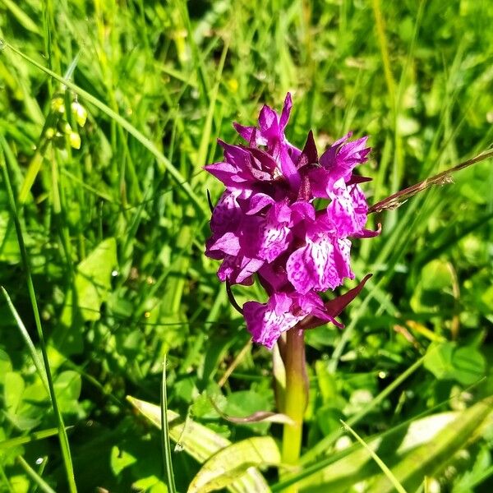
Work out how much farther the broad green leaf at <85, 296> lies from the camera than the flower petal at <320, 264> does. 4.8cm
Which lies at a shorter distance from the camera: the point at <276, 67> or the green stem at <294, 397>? the green stem at <294, 397>
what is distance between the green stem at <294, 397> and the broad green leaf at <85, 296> 5.2cm
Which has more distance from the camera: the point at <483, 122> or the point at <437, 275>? the point at <483, 122>
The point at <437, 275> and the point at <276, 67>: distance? 8.5cm
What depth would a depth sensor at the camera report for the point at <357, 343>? 21.5cm
